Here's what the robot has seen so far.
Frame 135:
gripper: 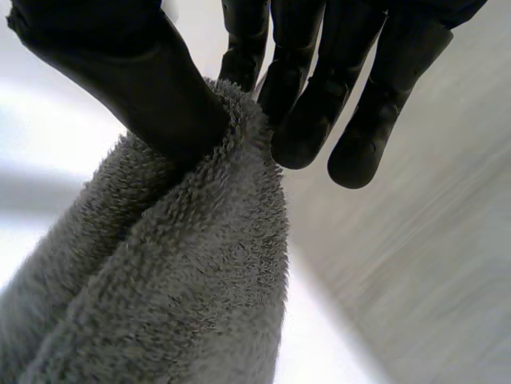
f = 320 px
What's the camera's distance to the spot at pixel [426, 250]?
56.5 centimetres.
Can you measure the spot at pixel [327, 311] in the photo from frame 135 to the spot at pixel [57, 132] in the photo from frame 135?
64.6 centimetres.
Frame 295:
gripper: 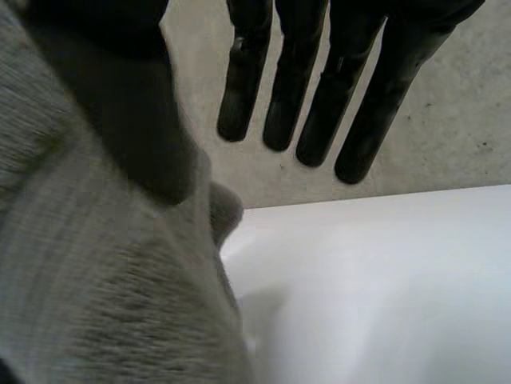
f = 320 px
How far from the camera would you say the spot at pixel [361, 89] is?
64.4 centimetres.
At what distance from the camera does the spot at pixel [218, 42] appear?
80.8 centimetres.
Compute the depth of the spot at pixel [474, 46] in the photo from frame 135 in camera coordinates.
56.8 centimetres.
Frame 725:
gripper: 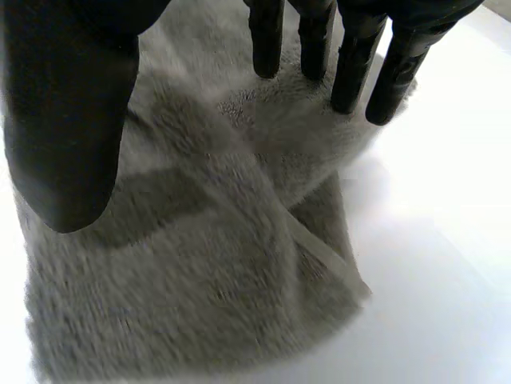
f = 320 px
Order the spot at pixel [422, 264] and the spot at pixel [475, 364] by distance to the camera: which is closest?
The spot at pixel [475, 364].
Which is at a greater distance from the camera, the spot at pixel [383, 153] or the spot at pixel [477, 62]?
The spot at pixel [477, 62].
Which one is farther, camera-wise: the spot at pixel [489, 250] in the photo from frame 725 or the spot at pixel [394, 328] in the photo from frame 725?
The spot at pixel [489, 250] in the photo from frame 725.
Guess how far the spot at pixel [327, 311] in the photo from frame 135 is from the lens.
66.7 centimetres.
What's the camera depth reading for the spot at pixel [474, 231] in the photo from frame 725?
20.4 centimetres.
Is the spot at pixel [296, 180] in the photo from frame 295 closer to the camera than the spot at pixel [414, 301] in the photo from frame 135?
Nope.
